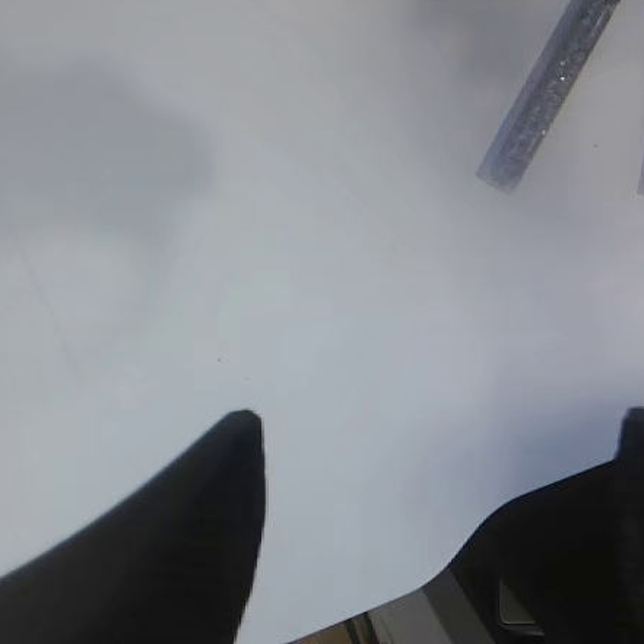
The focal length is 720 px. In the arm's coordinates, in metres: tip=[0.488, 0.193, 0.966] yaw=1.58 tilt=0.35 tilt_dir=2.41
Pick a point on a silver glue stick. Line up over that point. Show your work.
Silver glue stick: pixel (562, 66)
Going straight down, the gripper lands at: (326, 293)
Error right in the image ≈ 0.106 m
Error up in the image ≈ 0.100 m
Image right, in the arm's axes = (cos(yaw), sin(yaw)) = (cos(1.58), sin(1.58)) = (-0.009, 1.000)
Image up, in the arm's axes = (-sin(yaw), cos(yaw)) = (-1.000, -0.009)
Move = error right · image right + error up · image up = 0.106 · (-0.009, 1.000) + 0.100 · (-1.000, -0.009) = (-0.101, 0.105) m
Goal = tip + move = (0.488, 0.193) + (-0.101, 0.105) = (0.387, 0.298) m
Distance to move = √((-0.101)² + 0.105²) = 0.146 m
Lined up to begin with (within 0.02 m)? 0.146 ≥ 0.02, so no
